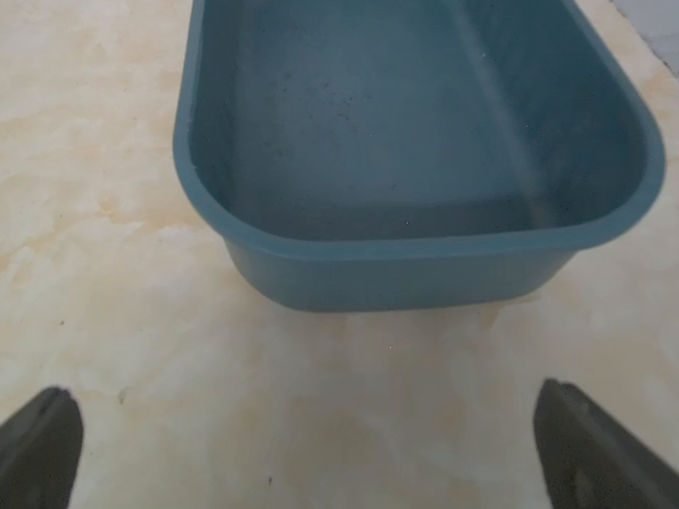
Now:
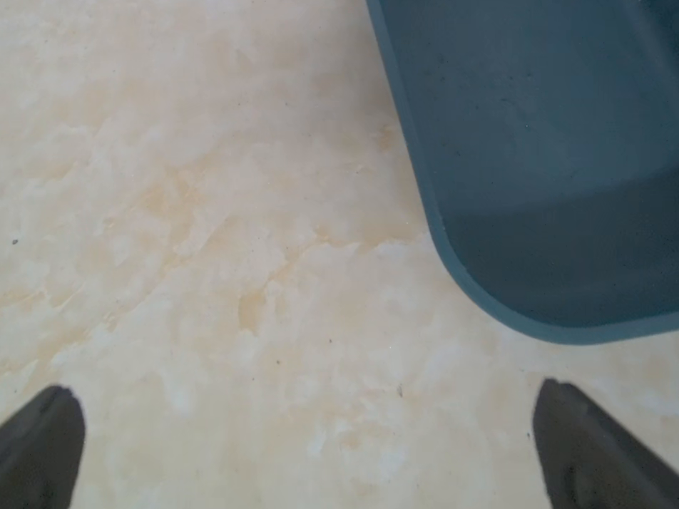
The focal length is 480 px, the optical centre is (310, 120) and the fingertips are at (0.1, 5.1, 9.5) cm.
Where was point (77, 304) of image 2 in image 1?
out of view
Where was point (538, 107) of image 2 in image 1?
[372, 125]
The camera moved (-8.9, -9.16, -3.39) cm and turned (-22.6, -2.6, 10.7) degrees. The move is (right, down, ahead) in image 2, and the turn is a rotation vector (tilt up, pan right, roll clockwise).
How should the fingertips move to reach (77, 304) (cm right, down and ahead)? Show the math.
Same point in image 1: out of view, so can't triangulate
Depth ≈ 26.4 cm
Right of the camera ≈ -12.9 cm
Down from the camera ≈ 9.4 cm
From the fingertips = (right, down, depth) - fingertips = (-12.9, 9.4, 26.4) - (0.1, 5.1, 9.5) = (-13.0, 4.3, 16.9) cm
Would the fingertips close on that exact spot? no
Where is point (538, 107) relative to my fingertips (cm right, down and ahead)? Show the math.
Same point in image 1: (372, 125)
Lens distortion: small
With the camera's turn undone = (372, 125) rotated by (22.6, 2.6, -10.7) degrees = (382, -89)
Disparity in y = -89 - 107 = -196 px
Pixels from centre = -89 - 120 = -209 px
Depth = (focal length * move down - pixels from centre * move ahead) / disparity = (480 * (-9.16) - (-209) * (-3.39)) / (-196) = (-4396.8 - 708.51) / (-196) = -5105.31 / (-196) = 26.0 cm
Right of the camera = (x - centre x) * depth / focal length = (538 - 310) * 26.0 / 480 = 12.3 cm
Down from the camera = (y - centre y) * depth / focal length = (107 - 120) * 26.0 / 480 = -0.7 cm
From the fingertips = (right, down, depth) - fingertips = (12.3, -0.7, 26.0) - (0.1, 5.1, 9.5) = (12.2, -5.8, 16.5) cm
Would the fingertips close on that exact spot? no
